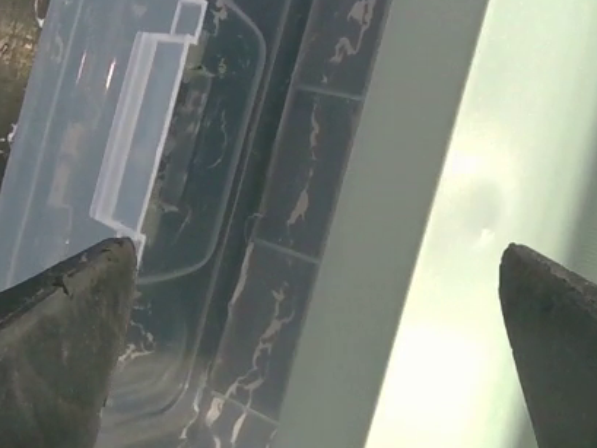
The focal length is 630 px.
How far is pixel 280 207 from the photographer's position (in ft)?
1.560

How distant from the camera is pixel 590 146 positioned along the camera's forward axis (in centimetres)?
31.0

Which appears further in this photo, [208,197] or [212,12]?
[208,197]

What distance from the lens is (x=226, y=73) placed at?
0.422 metres

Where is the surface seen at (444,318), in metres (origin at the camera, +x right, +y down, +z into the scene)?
(0.065, 0.042, 0.282)

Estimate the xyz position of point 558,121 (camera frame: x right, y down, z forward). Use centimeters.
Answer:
(12.4, -4.9, 29.2)

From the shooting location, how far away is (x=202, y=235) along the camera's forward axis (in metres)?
0.441

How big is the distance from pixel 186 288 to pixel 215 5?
0.630ft

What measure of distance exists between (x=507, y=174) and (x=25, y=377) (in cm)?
23.3

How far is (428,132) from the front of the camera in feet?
0.685

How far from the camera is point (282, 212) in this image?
47.6 centimetres

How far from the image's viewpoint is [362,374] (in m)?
0.218

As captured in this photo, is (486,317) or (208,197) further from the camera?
(208,197)

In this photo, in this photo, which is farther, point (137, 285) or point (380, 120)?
point (137, 285)

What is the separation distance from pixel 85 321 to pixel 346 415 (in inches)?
4.84

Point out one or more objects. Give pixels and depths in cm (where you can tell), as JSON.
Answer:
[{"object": "top tray", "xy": [578, 43], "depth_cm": 28.8}, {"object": "lid", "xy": [153, 86]}]

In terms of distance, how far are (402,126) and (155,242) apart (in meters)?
0.247

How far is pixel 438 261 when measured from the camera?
0.894 feet
